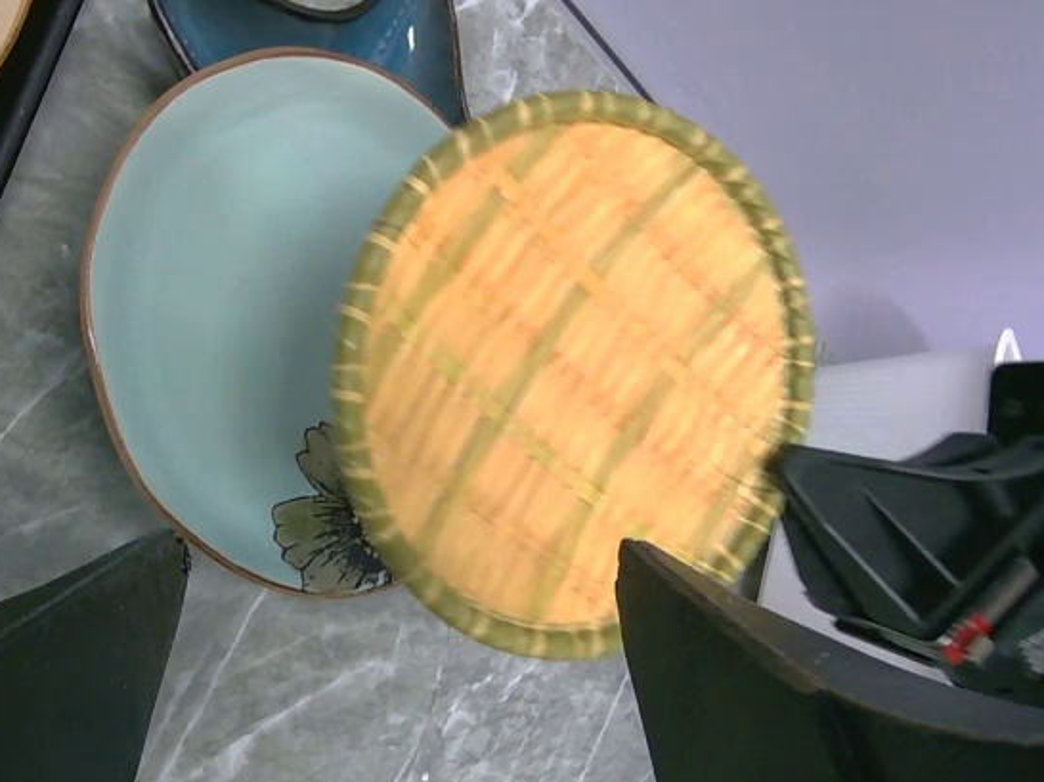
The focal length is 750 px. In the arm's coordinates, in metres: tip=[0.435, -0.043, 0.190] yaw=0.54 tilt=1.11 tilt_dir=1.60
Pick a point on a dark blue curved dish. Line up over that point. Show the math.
Dark blue curved dish: pixel (404, 37)
Spot straight below the gripper: (86, 512)
Gap right in the image ~ 0.115 m
Gap up in the image ~ 0.206 m
Image right, in the arm's axes = (cos(yaw), sin(yaw)) = (cos(0.54), sin(0.54)) = (0.858, 0.514)
Image up, in the arm's axes = (-sin(yaw), cos(yaw)) = (-0.514, 0.858)
Move = gap right * image right + gap up * image up = 0.115 * (0.858, 0.514) + 0.206 * (-0.514, 0.858) = (-0.007, 0.236) m
Goal = tip + move = (0.435, -0.043) + (-0.007, 0.236) = (0.428, 0.193) m
Distance to move = sqrt((-0.007)**2 + 0.236**2) = 0.236 m
Lined up already (within 0.02 m)? 0.236 >= 0.02, so no
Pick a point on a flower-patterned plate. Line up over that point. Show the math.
Flower-patterned plate: pixel (247, 190)
Spot straight below the gripper: (86, 512)
Gap right in the image ~ 0.031 m
Gap up in the image ~ 0.112 m
Image right, in the arm's axes = (cos(yaw), sin(yaw)) = (cos(0.54), sin(0.54)) = (0.858, 0.514)
Image up, in the arm's axes = (-sin(yaw), cos(yaw)) = (-0.514, 0.858)
Move = gap right * image right + gap up * image up = 0.031 * (0.858, 0.514) + 0.112 * (-0.514, 0.858) = (-0.031, 0.112) m
Goal = tip + move = (0.435, -0.043) + (-0.031, 0.112) = (0.404, 0.069) m
Distance to move = sqrt((-0.031)**2 + 0.112**2) = 0.116 m
Lined up already (within 0.02 m)? 0.116 >= 0.02, so no
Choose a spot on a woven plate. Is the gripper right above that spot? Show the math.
Woven plate: pixel (574, 368)
Spot straight below the gripper: (86, 512)
Gap right in the image ~ 0.110 m
Gap up in the image ~ 0.051 m
Image right, in the arm's axes = (cos(yaw), sin(yaw)) = (cos(0.54), sin(0.54)) = (0.858, 0.514)
Image up, in the arm's axes = (-sin(yaw), cos(yaw)) = (-0.514, 0.858)
Move = gap right * image right + gap up * image up = 0.110 * (0.858, 0.514) + 0.051 * (-0.514, 0.858) = (0.068, 0.100) m
Goal = tip + move = (0.435, -0.043) + (0.068, 0.100) = (0.503, 0.057) m
Distance to move = sqrt(0.068**2 + 0.100**2) = 0.121 m
Lined up (within 0.02 m)? 0.121 >= 0.02, so no
